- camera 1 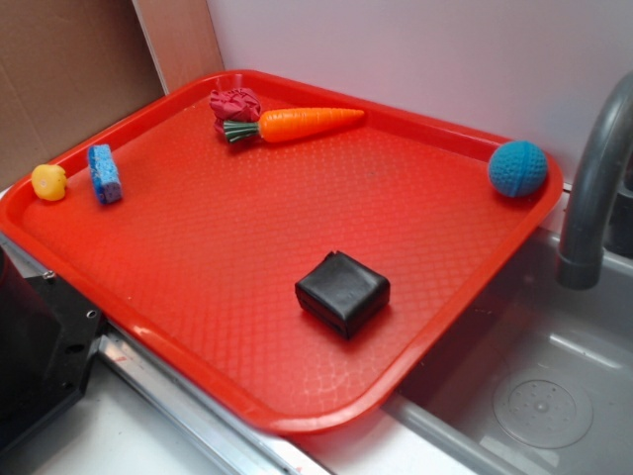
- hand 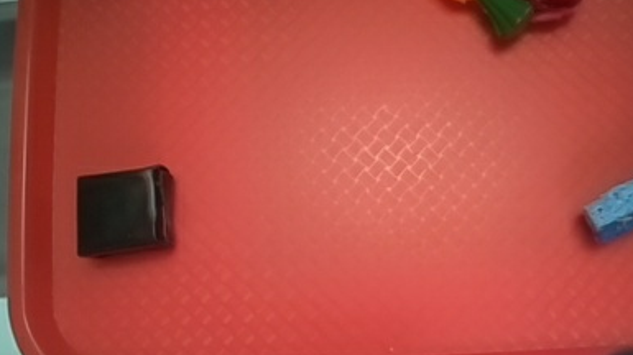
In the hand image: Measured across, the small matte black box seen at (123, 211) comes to 4.8 cm.
